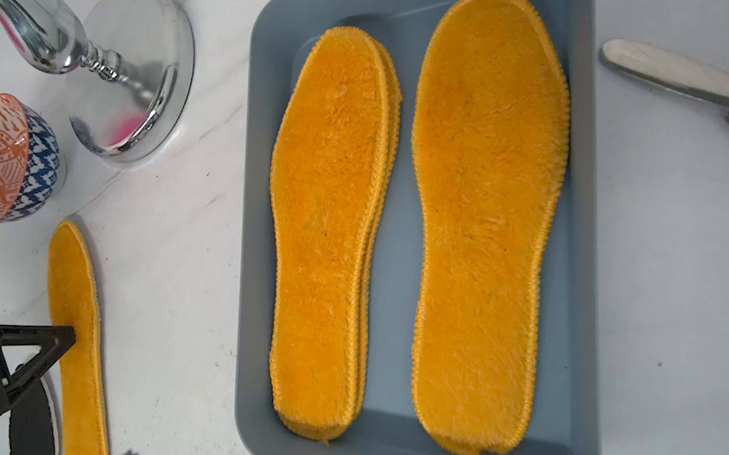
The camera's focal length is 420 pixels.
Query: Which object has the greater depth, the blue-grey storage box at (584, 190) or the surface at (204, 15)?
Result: The surface at (204, 15), it's more distant.
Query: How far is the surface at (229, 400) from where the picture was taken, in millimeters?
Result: 297 mm, roughly.
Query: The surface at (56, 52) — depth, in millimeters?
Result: 298 mm, roughly.
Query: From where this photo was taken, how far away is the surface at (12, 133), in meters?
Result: Looks like 0.373 m.
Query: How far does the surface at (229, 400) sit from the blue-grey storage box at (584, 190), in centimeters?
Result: Roughly 25.7 cm.
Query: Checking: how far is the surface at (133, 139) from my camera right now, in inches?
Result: The camera is 13.3 in from the surface at (133, 139).
